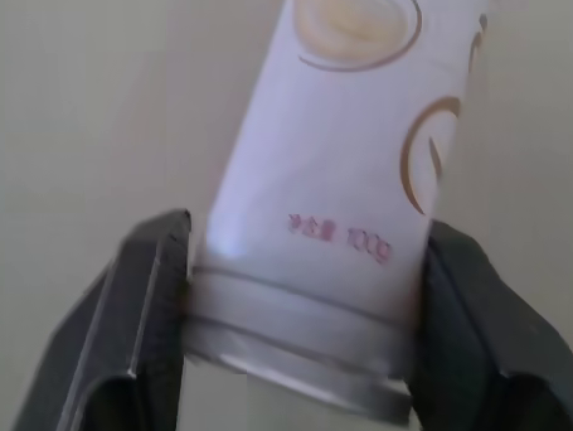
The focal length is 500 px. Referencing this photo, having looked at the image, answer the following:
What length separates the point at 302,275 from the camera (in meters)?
0.07

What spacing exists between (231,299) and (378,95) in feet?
0.14

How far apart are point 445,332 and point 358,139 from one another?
0.03 m

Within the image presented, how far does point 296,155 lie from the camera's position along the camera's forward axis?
0.08m

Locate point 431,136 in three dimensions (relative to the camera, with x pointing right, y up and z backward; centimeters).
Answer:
(2.4, 1.3, -8.6)

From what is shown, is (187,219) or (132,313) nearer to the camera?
(132,313)

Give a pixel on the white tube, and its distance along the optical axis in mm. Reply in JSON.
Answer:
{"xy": [362, 78], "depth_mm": 87}

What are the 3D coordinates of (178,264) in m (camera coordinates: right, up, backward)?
(-0.018, -0.008, -0.081)

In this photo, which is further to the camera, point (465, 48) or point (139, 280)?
point (465, 48)

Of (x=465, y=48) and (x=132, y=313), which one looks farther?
(x=465, y=48)

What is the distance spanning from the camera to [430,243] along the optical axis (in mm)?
81

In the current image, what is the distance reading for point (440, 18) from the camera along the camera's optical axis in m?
0.09

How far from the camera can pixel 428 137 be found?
86 millimetres

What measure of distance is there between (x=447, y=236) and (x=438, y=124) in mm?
20

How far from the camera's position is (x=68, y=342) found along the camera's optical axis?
62mm

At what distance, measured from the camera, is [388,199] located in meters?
0.08

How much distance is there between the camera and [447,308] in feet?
0.24
